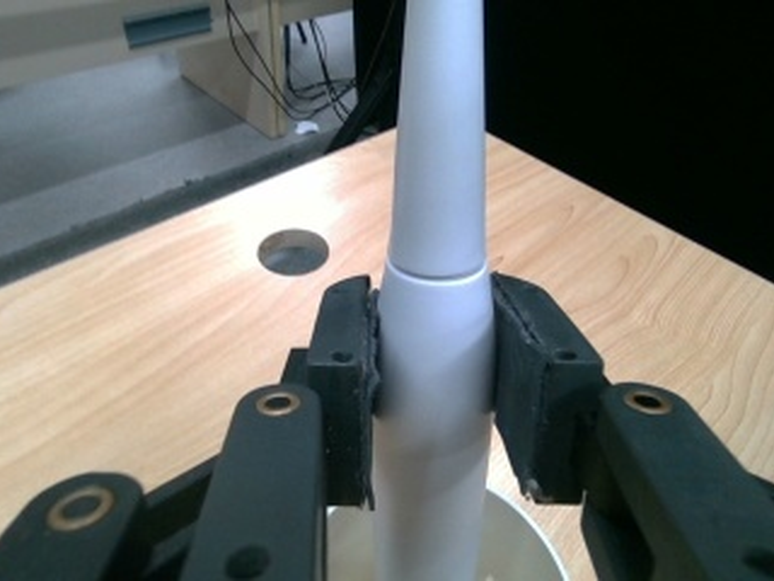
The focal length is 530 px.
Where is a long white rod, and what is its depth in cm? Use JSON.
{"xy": [434, 420], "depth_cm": 9.4}
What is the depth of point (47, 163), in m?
1.43
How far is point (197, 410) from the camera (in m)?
0.28
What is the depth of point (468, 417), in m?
0.10
